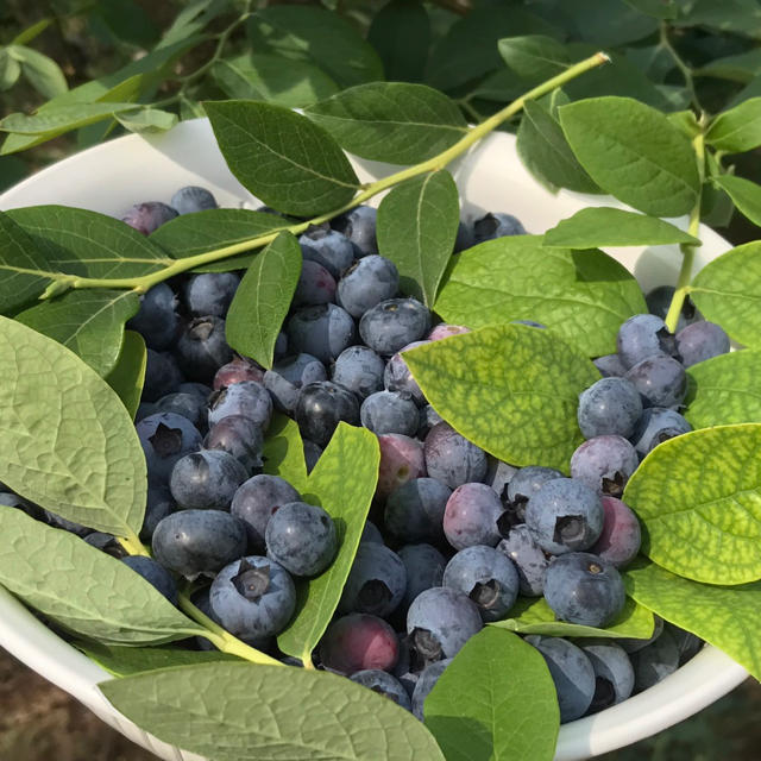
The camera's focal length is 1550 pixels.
Query: Do you think the blueberry @ [199, 541] or the blueberry leaf @ [268, 714] is bigger in real life?
Result: the blueberry leaf
